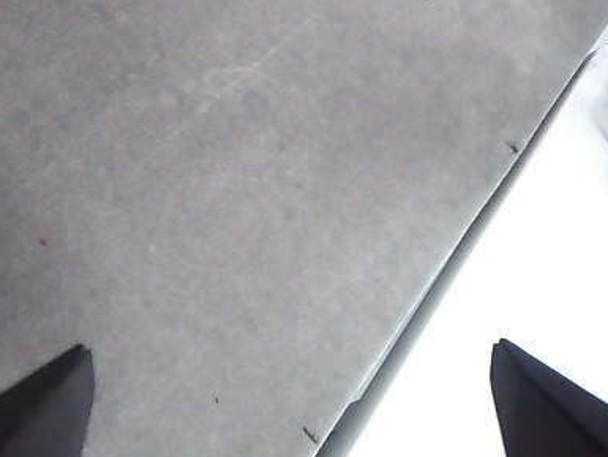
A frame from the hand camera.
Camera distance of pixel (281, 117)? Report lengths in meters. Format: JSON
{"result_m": 0.36}

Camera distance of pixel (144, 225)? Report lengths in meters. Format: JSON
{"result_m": 0.31}

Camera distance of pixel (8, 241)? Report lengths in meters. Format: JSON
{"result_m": 0.29}

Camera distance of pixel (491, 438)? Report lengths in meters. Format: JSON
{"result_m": 0.36}

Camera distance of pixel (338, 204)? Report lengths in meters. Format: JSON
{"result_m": 0.36}

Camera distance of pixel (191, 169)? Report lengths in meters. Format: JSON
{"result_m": 0.33}

